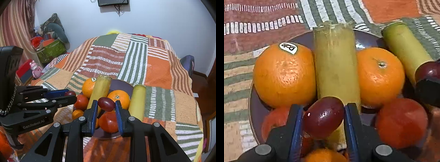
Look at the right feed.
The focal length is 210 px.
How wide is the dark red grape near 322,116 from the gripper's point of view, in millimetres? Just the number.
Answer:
19
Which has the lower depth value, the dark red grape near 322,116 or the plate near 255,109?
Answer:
dark red grape
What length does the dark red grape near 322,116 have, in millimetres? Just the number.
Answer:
27
